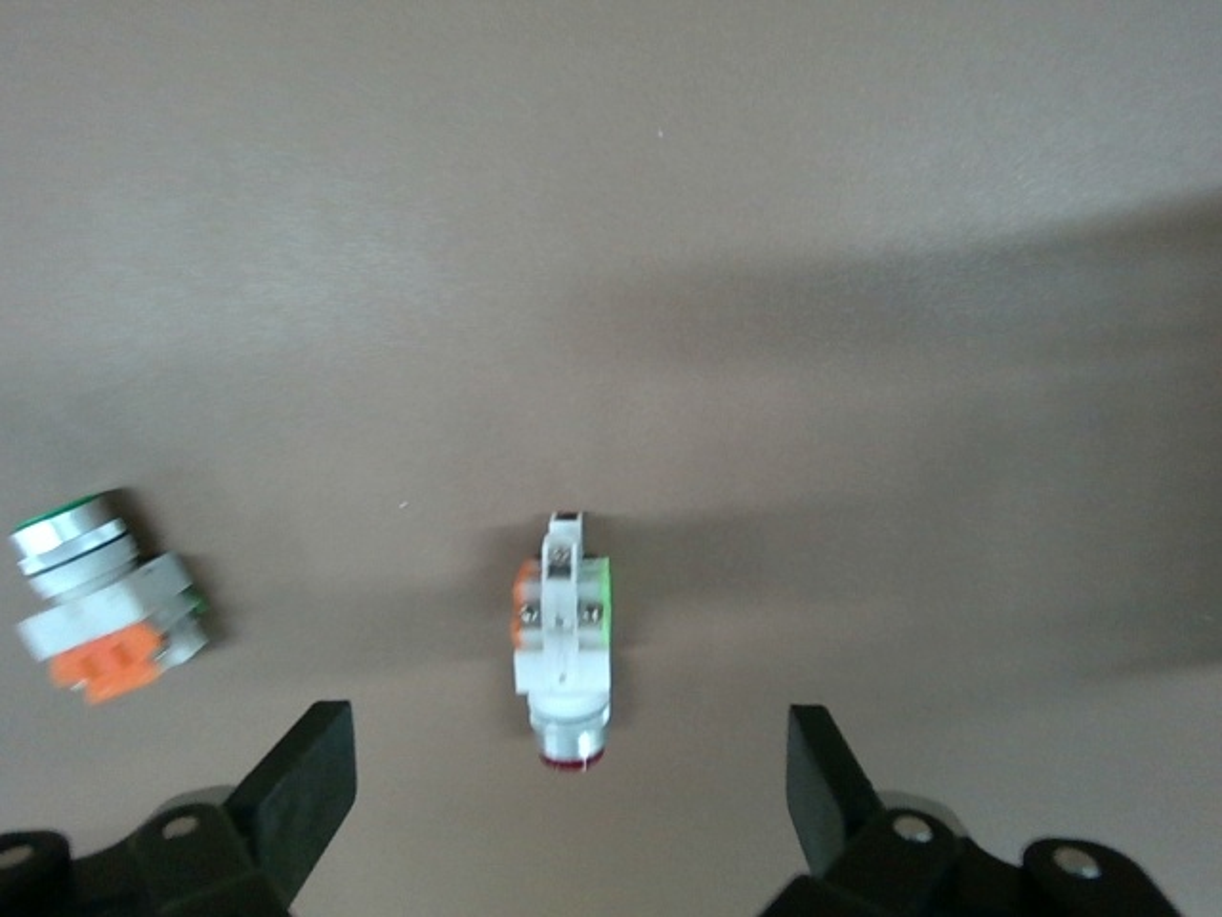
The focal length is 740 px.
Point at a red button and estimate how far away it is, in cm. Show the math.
Location: (564, 644)
Endpoints: (562, 512), (562, 765)
Size in the image = 765 - 512 = 253 px
True size ≈ 8.4 cm
Distance = focal length · true size / size in the image = 740 · 8.4 / 253 = 24.6 cm
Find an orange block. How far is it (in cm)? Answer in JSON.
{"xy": [113, 660], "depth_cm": 23.6}
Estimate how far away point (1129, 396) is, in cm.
25.6
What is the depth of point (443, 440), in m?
0.251
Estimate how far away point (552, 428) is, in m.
0.252
